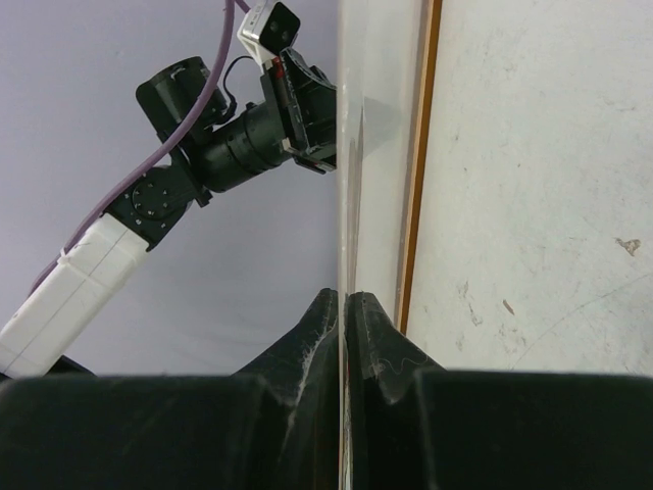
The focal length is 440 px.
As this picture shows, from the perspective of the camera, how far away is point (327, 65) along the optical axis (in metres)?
0.579

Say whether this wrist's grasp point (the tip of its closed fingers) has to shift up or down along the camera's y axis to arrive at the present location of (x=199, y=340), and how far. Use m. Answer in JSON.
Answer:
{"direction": "down", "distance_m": 0.143}

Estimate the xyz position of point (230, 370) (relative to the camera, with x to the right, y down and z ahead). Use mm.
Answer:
(-170, 223, 801)

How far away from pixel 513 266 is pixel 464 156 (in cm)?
9.0

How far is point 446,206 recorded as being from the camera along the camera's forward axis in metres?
0.323

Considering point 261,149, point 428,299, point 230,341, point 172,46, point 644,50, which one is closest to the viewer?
point 644,50

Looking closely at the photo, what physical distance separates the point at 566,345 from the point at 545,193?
0.242 ft

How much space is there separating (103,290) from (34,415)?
440 mm

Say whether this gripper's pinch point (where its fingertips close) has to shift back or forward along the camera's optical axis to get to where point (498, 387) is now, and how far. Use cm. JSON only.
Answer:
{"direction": "back", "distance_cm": 11.7}

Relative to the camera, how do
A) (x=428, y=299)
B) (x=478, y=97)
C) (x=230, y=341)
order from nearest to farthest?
(x=478, y=97), (x=428, y=299), (x=230, y=341)

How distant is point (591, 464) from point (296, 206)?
0.654 meters

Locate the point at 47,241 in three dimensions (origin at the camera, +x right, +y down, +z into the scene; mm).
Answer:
(-384, -5, 632)

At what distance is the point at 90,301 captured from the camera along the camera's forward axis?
0.429 meters

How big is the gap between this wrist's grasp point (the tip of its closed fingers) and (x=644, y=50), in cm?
14.2

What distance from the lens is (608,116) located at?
0.171m

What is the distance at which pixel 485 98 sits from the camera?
0.264 meters

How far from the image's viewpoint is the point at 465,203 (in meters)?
0.294

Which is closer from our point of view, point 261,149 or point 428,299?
point 428,299

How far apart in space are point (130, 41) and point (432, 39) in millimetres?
380

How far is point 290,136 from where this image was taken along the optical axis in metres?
0.377

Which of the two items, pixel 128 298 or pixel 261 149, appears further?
pixel 128 298

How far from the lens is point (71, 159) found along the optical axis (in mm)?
585

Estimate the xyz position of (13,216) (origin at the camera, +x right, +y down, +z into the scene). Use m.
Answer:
(-0.413, -0.037, 0.608)

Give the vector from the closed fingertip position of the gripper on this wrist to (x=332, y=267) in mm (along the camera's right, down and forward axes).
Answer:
(4, 20, 587)

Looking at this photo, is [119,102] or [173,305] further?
[173,305]

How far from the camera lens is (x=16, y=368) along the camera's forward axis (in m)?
0.432

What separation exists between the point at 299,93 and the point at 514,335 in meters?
0.262
